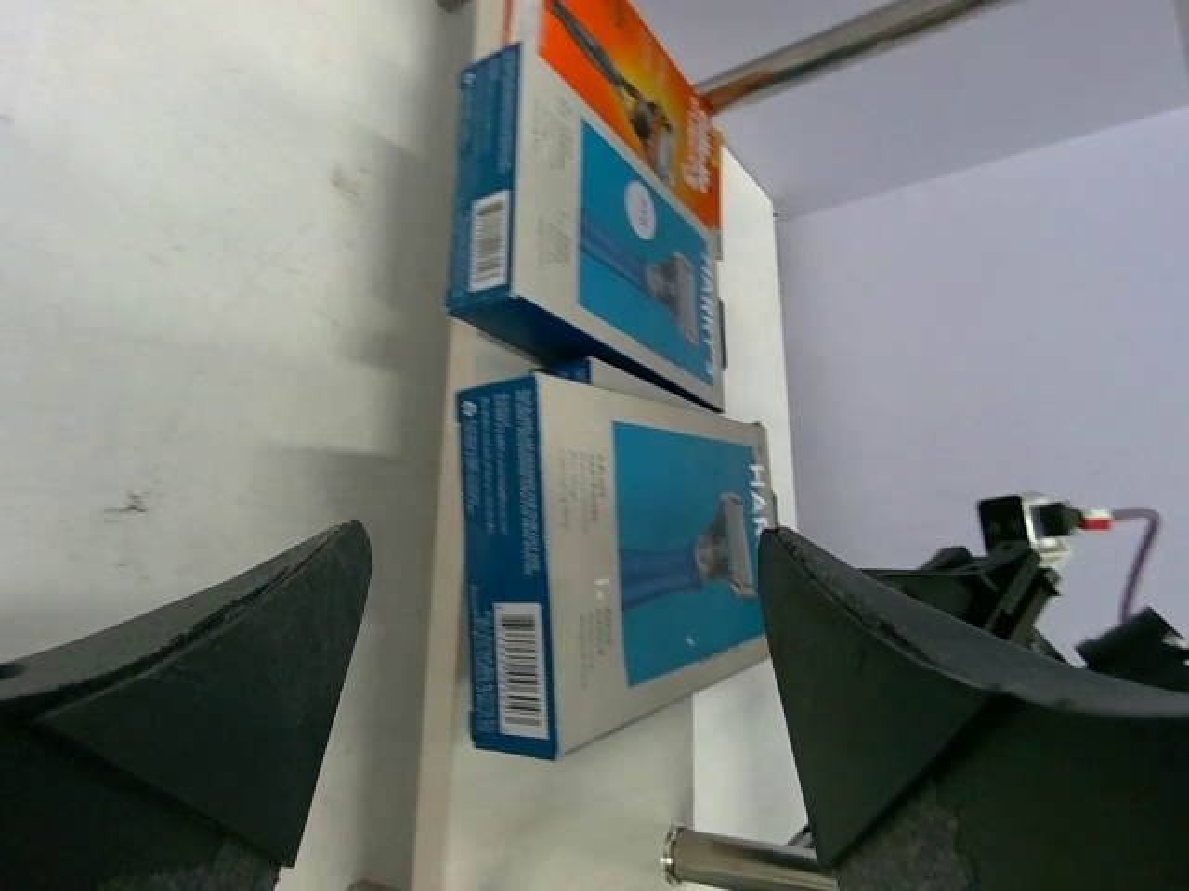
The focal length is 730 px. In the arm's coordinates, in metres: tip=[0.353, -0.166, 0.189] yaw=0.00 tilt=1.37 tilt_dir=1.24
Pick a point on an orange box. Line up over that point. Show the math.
Orange box: pixel (597, 41)
Going straight down, the gripper lands at: (142, 583)
Error right in the image ≈ 0.114 m
Error up in the image ≈ 0.272 m
Image right, in the arm's axes = (cos(yaw), sin(yaw)) = (cos(0.00), sin(0.00)) = (1.000, 0.000)
Image up, in the arm's axes = (-sin(yaw), cos(yaw)) = (0.000, 1.000)
Move = error right × image right + error up × image up = 0.114 × (1.000, 0.000) + 0.272 × (0.000, 1.000) = (0.114, 0.272) m
New position = tip + move = (0.353, -0.166) + (0.114, 0.272) = (0.467, 0.106) m
Length of the move = √(0.114² + 0.272²) = 0.295 m
Already lined up (within 0.02 m)? 0.295 ≥ 0.02, so no
